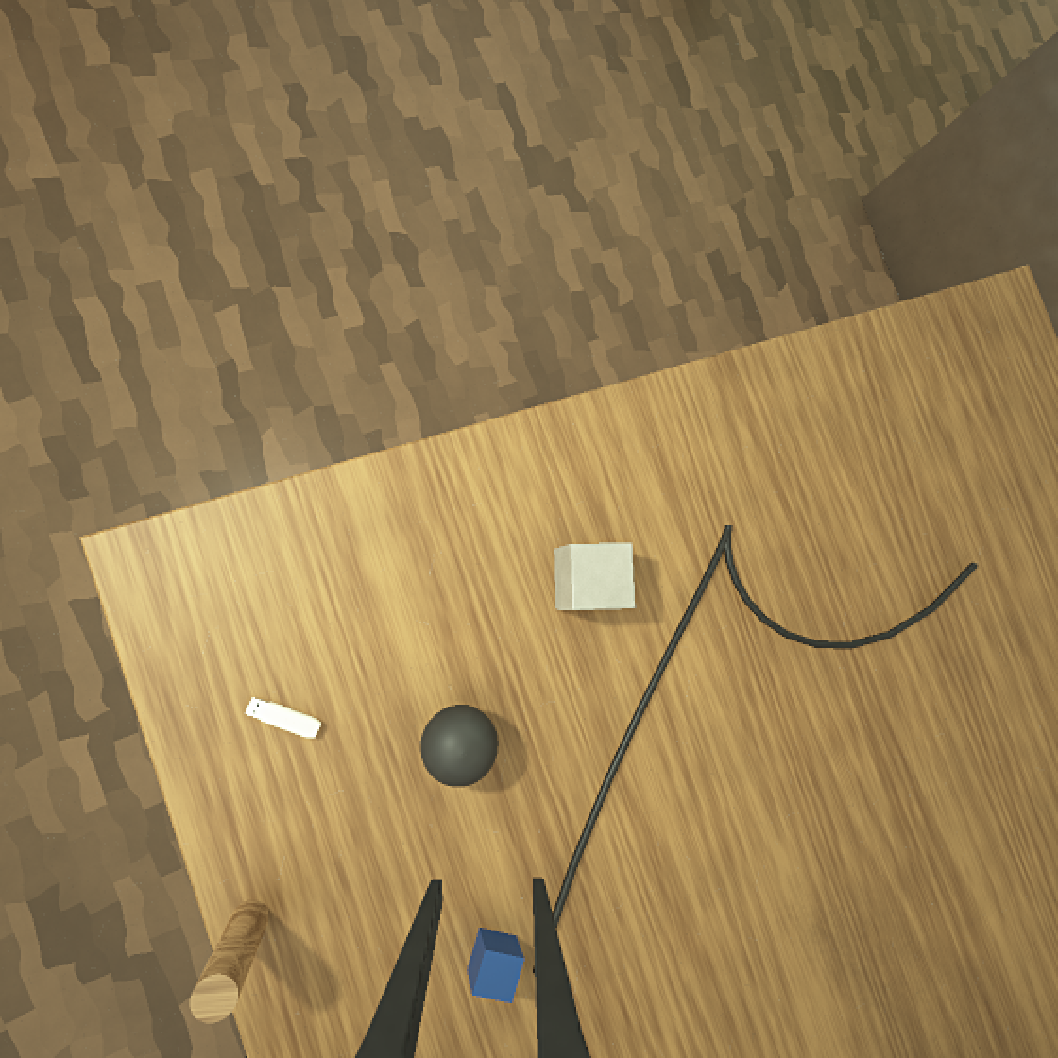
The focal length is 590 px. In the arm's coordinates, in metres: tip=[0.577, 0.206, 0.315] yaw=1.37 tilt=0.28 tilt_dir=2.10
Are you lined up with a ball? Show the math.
Ball: pixel (460, 745)
Spot straight below the gripper: (426, 705)
Gap right in the image ≈ 0.020 m
Gap up in the image ≈ -0.017 m
Image right, in the arm's axes = (cos(yaw), sin(yaw)) = (cos(1.37), sin(1.37)) = (0.199, 0.980)
Image up, in the arm's axes = (-sin(yaw), cos(yaw)) = (-0.980, 0.199)
Move = gap right · image right + gap up · image up = 0.020 · (0.199, 0.980) + (-0.017) · (-0.980, 0.199) = (0.021, 0.016) m
Goal = tip + move = (0.577, 0.206) + (0.021, 0.016) = (0.598, 0.222) m
Distance to move = √(0.021² + 0.016²) = 0.026 m
Lined up (within 0.02 m)? 0.026 ≥ 0.02, so no
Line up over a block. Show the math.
Block: pixel (594, 577)
Spot straight below the gripper: (426, 705)
Gap right in the image ≈ 0.121 m
Gap up in the image ≈ 0.098 m
Image right, in the arm's axes = (cos(yaw), sin(yaw)) = (cos(1.37), sin(1.37)) = (0.199, 0.980)
Image up, in the arm's axes = (-sin(yaw), cos(yaw)) = (-0.980, 0.199)
Move = gap right · image right + gap up · image up = 0.121 · (0.199, 0.980) + 0.098 · (-0.980, 0.199) = (-0.072, 0.138) m
Goal = tip + move = (0.577, 0.206) + (-0.072, 0.138) = (0.505, 0.344) m
Distance to move = √((-0.072)² + 0.138²) = 0.156 m
Lined up before moving (within 0.02 m)? 0.156 ≥ 0.02, so no
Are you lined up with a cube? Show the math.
Cube: pixel (495, 966)
Spot straight below the gripper: (426, 705)
Gap right in the image ≈ 0.049 m
Gap up in the image ≈ -0.177 m
Image right, in the arm's axes = (cos(yaw), sin(yaw)) = (cos(1.37), sin(1.37)) = (0.199, 0.980)
Image up, in the arm's axes = (-sin(yaw), cos(yaw)) = (-0.980, 0.199)
Move = gap right · image right + gap up · image up = 0.049 · (0.199, 0.980) + (-0.177) · (-0.980, 0.199) = (0.183, 0.013) m
Goal = tip + move = (0.577, 0.206) + (0.183, 0.013) = (0.760, 0.219) m
Distance to move = √(0.183² + 0.013²) = 0.183 m
Lined up (within 0.02 m)? 0.183 ≥ 0.02, so no
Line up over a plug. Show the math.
Plug: pixel (284, 716)
Spot straight below the gripper: (426, 705)
Gap right in the image ≈ -0.102 m
Gap up in the image ≈ -0.001 m
Image right, in the arm's axes = (cos(yaw), sin(yaw)) = (cos(1.37), sin(1.37)) = (0.199, 0.980)
Image up, in the arm's axes = (-sin(yaw), cos(yaw)) = (-0.980, 0.199)
Move = gap right · image right + gap up · image up = -0.102 · (0.199, 0.980) + (-0.001) · (-0.980, 0.199) = (-0.019, -0.100) m
Goal = tip + move = (0.577, 0.206) + (-0.019, -0.100) = (0.558, 0.106) m
Distance to move = √((-0.019)² + (-0.100)²) = 0.102 m
Lined up before moving (within 0.02 m)? 0.102 ≥ 0.02, so no
